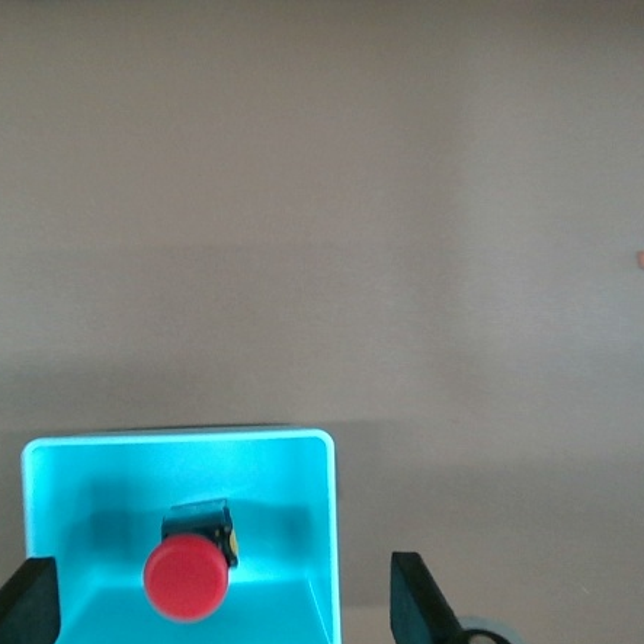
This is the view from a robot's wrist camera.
[request] In the real world, how wide is the red button at pixel column 186, row 577? A rough figure will do.
[reply] 37 millimeters
